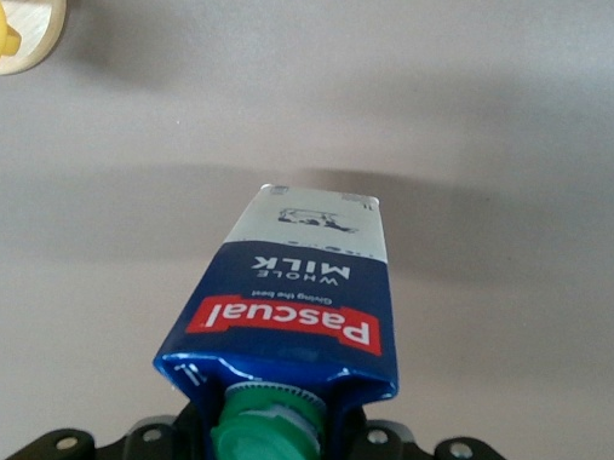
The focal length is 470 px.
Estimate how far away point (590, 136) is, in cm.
37.3
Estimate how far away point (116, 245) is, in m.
0.426
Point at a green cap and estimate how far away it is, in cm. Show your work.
Position in the image: (264, 437)
Edge pixels: (217, 459), (318, 448)
Span in pixels = sqrt((318 - 217)**2 + (459 - 448)**2) = 102 px
Real span ~ 2.6 cm
Depth = focal length * real span / span in pixels = 470 * 2.6 / 102 = 12.0 cm
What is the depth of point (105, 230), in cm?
42.1
